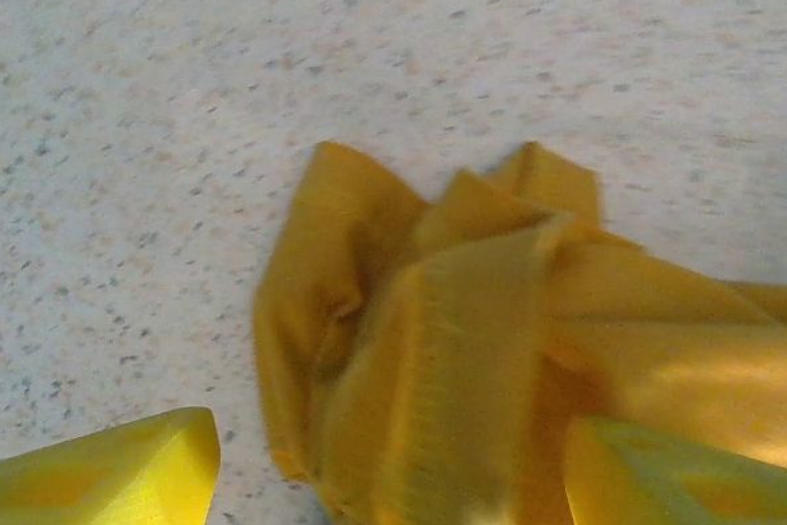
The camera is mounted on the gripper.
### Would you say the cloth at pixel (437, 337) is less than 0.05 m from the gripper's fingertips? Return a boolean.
True

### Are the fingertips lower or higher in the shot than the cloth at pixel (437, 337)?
Lower

